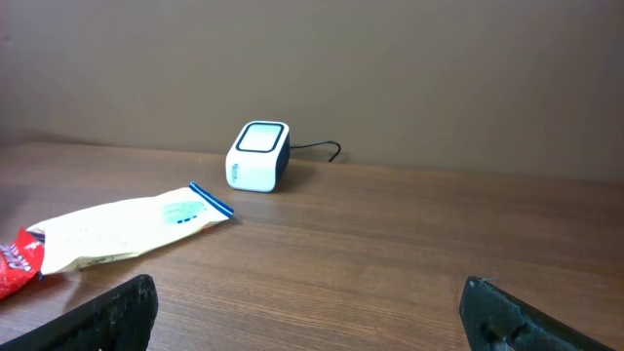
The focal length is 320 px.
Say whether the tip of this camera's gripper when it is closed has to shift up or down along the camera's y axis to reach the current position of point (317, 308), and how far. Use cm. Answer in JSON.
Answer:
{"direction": "down", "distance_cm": 9.8}

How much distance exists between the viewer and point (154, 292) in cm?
9.6

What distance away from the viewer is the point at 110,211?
1.357ft

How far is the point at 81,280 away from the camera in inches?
13.93

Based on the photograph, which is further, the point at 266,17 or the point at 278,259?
the point at 266,17

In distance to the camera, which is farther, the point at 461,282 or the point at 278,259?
the point at 278,259

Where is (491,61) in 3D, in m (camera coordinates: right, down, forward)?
(0.294, -0.181, 0.504)

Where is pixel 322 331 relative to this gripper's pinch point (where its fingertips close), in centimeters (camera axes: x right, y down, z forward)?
(1.2, 11.0, 19.4)

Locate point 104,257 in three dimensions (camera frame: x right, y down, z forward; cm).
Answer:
(-23.2, 9.5, 35.7)

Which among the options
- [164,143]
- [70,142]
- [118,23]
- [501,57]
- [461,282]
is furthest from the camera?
[70,142]

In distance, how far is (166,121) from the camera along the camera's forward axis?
0.702 meters

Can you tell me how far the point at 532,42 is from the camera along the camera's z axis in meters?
0.480

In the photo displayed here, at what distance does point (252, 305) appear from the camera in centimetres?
31.7

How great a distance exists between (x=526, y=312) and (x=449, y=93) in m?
0.535

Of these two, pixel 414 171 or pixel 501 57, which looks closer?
pixel 501 57

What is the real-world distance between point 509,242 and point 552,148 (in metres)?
0.253

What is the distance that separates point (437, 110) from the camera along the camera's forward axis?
21.92 inches

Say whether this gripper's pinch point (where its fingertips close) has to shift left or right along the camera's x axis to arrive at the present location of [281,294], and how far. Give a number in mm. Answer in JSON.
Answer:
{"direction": "left", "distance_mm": 29}

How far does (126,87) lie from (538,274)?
0.797 meters

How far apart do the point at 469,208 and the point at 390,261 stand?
18.2 cm

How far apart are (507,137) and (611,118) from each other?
14.6cm

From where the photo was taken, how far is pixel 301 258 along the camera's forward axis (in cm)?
37.9

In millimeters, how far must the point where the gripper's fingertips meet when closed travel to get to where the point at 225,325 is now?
242

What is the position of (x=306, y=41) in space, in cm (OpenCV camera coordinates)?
(-0.4, -23.6, 56.0)

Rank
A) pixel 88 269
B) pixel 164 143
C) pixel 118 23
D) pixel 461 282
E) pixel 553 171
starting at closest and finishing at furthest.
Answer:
pixel 461 282 < pixel 88 269 < pixel 553 171 < pixel 118 23 < pixel 164 143

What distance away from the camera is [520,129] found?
21.15 inches

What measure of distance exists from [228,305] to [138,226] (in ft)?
0.563
